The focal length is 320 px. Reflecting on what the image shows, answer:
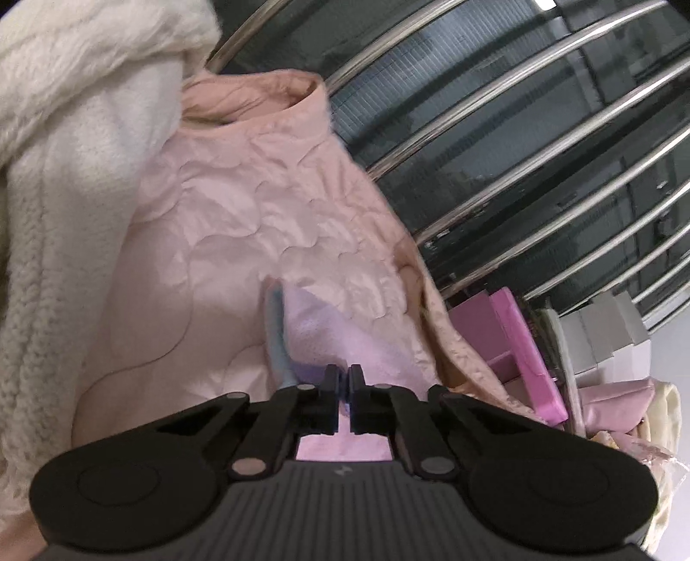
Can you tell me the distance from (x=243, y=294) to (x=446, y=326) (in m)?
0.286

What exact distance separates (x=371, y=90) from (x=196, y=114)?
245 mm

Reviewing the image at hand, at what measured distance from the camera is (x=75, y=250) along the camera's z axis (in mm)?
83

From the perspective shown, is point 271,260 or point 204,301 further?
point 271,260

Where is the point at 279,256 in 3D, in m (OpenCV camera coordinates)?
(-0.050, -0.029, 0.256)

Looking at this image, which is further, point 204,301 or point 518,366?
point 518,366

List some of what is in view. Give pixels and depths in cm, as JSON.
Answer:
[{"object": "pastel garment", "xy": [319, 328], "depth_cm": 18.8}]

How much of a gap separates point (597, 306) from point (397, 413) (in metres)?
0.663

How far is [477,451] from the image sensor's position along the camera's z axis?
2.48 inches

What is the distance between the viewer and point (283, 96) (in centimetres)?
31.7

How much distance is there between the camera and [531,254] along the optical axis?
55.2cm

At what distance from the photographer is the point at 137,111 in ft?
0.386

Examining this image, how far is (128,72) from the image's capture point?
4.07 inches

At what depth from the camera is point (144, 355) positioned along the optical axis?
0.125m

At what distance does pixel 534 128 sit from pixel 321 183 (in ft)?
1.176

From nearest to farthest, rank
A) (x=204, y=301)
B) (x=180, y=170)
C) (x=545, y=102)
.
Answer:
(x=204, y=301), (x=180, y=170), (x=545, y=102)

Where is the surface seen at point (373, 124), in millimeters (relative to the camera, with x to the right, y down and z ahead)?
(45, -242, 416)

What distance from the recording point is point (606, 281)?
54.3cm
